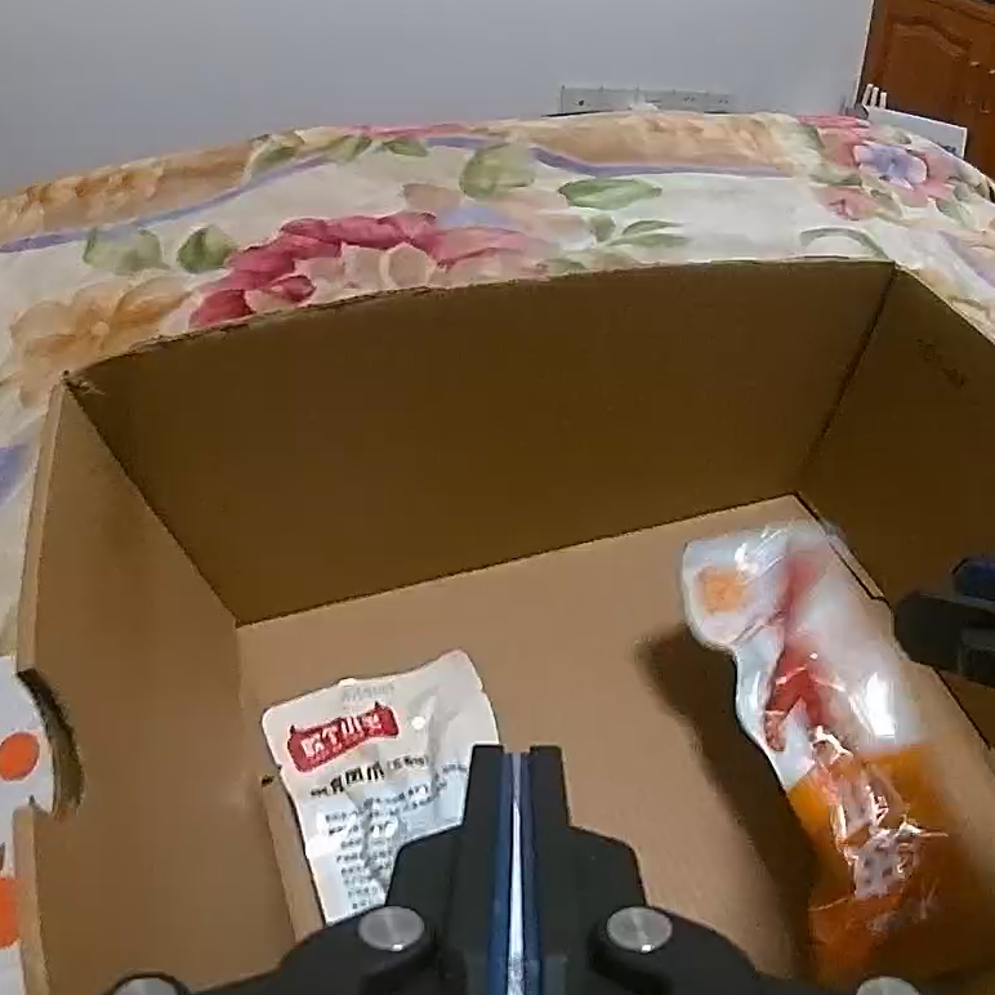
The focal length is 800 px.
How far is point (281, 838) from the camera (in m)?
0.240
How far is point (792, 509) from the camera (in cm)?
35.4
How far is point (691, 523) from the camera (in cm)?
34.6
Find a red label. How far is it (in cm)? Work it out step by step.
Position in the image: (309, 745)
Opposite edges: (288, 752), (395, 717)
Apparent size = sqrt((395 - 288)^2 + (752 - 717)^2) = 113 px
Real size: about 3.8 cm
Depth = focal length * real size / apparent size = 800 * 3.8 / 113 = 26.9 cm
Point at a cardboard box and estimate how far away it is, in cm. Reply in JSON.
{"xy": [303, 500], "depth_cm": 26.5}
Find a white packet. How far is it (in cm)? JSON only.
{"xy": [374, 757], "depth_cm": 25.2}
